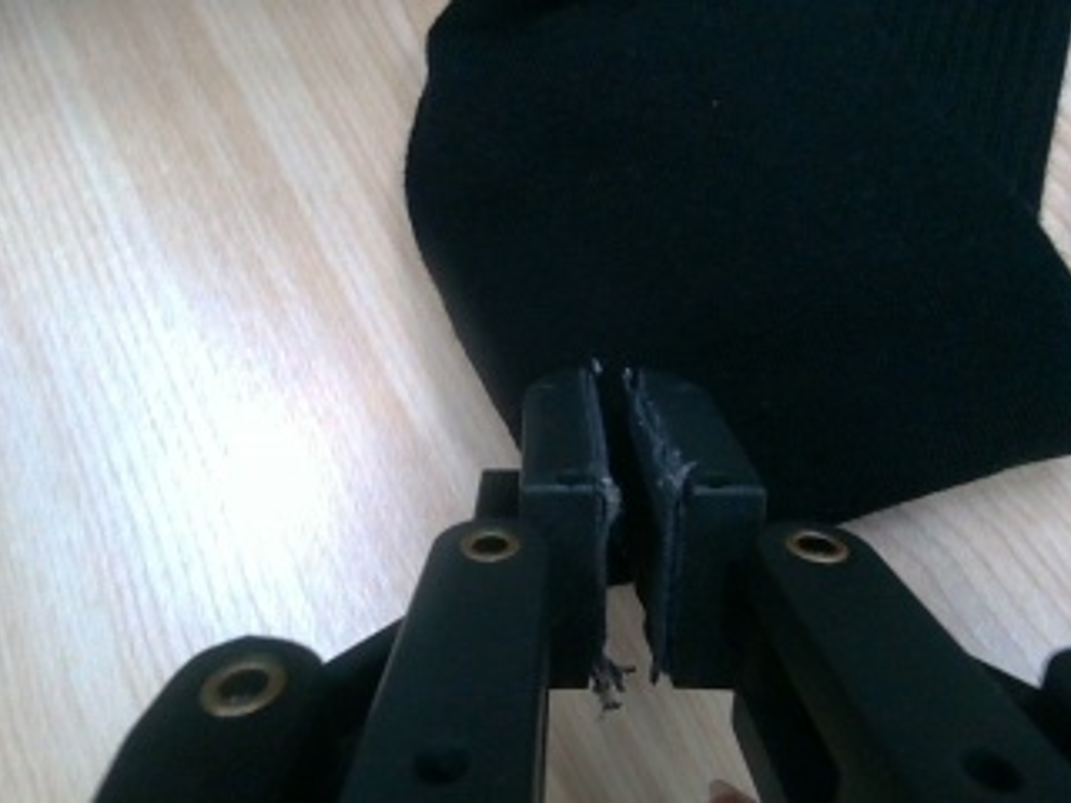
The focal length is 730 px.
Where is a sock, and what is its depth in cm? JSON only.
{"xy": [707, 212], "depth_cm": 12.6}
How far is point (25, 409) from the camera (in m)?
0.121
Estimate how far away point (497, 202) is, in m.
0.129
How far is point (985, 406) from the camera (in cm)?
11.5
